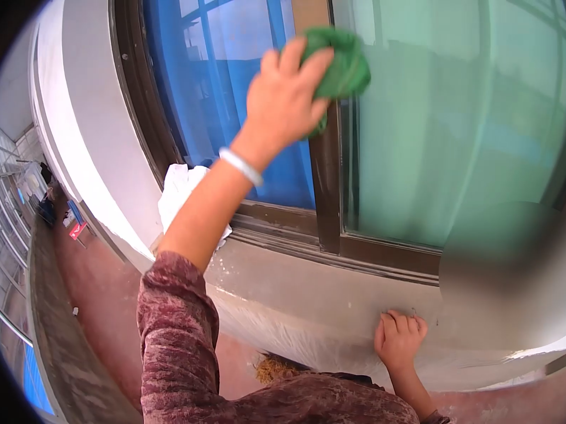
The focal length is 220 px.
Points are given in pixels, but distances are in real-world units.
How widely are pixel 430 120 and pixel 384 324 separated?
444mm

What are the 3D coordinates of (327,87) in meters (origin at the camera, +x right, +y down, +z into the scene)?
(0.051, -0.155, 0.236)

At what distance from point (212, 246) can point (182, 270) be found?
2.16 inches

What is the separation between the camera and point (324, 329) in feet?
1.466

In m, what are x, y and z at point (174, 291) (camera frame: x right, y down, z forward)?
(-0.136, 0.095, 0.234)

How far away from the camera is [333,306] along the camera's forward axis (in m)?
0.450

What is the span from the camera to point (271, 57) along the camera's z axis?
21.4 centimetres

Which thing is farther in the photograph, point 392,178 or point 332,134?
point 392,178

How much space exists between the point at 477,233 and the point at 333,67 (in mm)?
466

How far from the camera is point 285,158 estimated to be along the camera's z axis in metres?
0.603

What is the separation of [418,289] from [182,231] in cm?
50.4

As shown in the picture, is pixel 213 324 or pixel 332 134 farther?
pixel 332 134

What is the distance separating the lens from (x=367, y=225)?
65.7 cm

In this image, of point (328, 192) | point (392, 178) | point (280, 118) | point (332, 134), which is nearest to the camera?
point (280, 118)

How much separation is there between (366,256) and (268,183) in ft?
1.227

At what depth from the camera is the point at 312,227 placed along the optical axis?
0.557 metres

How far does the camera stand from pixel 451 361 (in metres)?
0.334

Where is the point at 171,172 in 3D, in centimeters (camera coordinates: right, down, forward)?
(-35.0, -12.1, 61.3)

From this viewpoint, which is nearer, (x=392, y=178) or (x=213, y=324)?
(x=213, y=324)

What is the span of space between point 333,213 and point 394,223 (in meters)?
0.283

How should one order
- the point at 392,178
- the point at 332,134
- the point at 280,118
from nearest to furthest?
the point at 280,118 → the point at 332,134 → the point at 392,178

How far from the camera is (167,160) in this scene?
62.5 centimetres

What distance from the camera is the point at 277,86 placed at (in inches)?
9.11
